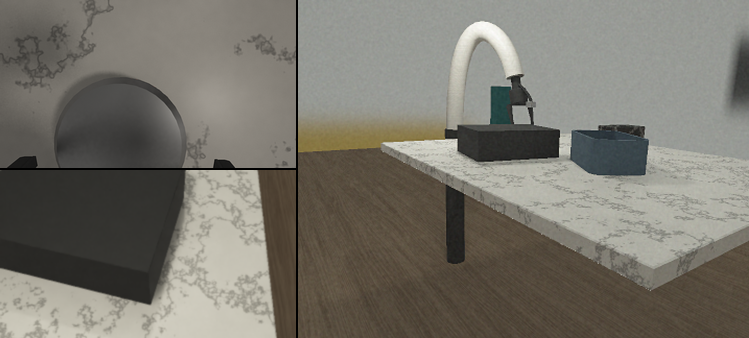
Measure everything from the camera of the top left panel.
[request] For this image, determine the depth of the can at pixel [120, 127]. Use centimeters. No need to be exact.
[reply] Approximately 10 centimeters.
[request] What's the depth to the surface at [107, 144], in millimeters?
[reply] The surface at [107, 144] sits about 98 millimeters away.
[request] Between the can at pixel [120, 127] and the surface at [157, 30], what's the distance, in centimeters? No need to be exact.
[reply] Best guess: 8 centimeters.
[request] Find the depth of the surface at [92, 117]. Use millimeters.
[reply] Close to 98 millimeters.
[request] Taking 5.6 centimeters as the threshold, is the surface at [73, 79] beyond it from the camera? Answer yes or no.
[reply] yes
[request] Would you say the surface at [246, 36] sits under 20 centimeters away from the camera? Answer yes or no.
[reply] yes
